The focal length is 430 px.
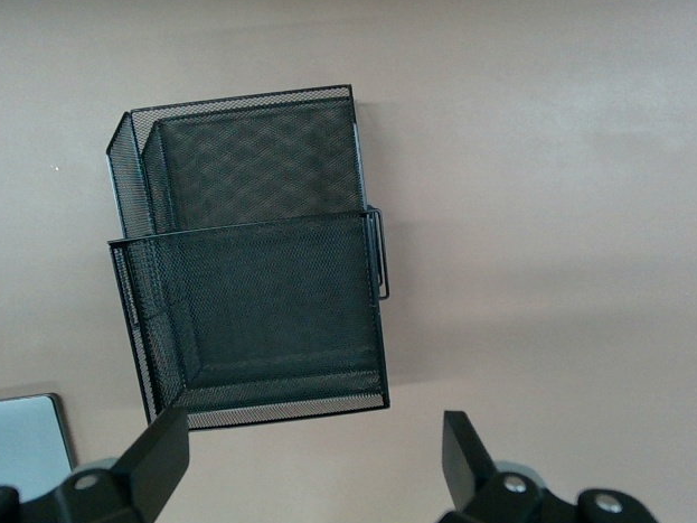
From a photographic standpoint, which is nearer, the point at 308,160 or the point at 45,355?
the point at 308,160

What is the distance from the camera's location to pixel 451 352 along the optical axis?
58.0 centimetres

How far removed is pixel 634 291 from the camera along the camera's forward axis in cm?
56.8

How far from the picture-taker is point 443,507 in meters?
0.62

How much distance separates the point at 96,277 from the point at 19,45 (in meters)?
0.29

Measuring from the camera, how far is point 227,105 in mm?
524

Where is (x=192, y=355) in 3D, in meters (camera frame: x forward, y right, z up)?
(0.556, -0.200, -0.121)

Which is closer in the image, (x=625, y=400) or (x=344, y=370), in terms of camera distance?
(x=344, y=370)

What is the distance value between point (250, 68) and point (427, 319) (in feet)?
1.26

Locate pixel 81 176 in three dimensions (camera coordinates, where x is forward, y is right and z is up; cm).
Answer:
(54.2, -33.7, 10.7)

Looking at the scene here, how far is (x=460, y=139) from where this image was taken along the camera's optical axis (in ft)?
1.76

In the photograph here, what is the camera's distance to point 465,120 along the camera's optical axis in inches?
20.99

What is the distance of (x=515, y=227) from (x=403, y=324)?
0.19 meters

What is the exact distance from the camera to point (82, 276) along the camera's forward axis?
1.844 ft

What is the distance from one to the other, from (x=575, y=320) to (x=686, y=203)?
0.20 meters

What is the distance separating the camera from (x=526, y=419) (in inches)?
23.48

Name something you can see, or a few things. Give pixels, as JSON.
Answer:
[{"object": "mesh basket", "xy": [256, 262]}]

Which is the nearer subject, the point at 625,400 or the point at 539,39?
the point at 539,39
